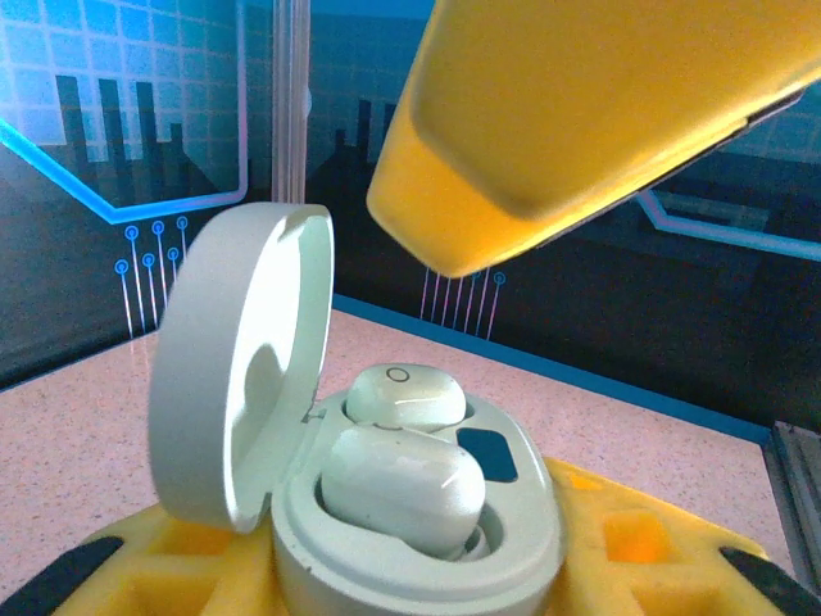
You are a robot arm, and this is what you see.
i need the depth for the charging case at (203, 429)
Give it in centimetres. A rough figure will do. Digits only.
5
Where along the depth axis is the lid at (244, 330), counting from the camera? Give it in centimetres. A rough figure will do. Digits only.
5
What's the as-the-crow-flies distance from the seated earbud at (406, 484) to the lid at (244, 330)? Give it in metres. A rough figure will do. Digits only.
0.03
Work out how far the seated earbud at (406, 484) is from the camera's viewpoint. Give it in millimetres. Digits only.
60
